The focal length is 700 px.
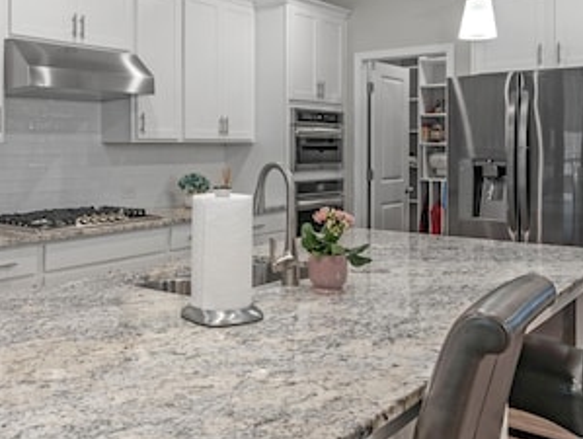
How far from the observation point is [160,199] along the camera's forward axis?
16.1 ft

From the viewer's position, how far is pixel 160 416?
3.67ft

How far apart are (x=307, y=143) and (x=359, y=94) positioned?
84cm

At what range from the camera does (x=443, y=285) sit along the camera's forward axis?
226cm

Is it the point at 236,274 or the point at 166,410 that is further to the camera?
the point at 236,274

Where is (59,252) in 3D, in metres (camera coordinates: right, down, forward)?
(-1.16, 0.16, 3.42)

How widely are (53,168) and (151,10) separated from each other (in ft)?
3.80

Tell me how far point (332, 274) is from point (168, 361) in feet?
2.63

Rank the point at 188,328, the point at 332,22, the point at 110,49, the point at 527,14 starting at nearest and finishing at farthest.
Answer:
the point at 188,328 < the point at 110,49 < the point at 527,14 < the point at 332,22

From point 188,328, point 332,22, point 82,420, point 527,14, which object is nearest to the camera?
point 82,420

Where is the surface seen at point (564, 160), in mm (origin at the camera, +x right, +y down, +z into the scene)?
(1543, -354, 4252)

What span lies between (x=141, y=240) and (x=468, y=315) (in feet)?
9.64

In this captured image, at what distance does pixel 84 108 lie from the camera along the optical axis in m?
4.26

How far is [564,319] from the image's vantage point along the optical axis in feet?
10.5

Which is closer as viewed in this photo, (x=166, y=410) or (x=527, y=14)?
(x=166, y=410)

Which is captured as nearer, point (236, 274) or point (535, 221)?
point (236, 274)

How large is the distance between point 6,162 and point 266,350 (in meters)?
2.85

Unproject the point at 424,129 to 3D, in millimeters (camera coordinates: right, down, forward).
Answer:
(1156, -816, 6402)

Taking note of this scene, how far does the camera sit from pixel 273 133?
16.6 ft

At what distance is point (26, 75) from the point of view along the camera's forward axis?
3373 mm

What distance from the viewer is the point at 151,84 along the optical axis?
405cm

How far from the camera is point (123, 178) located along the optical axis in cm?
459

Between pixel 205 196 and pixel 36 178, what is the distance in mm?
2730
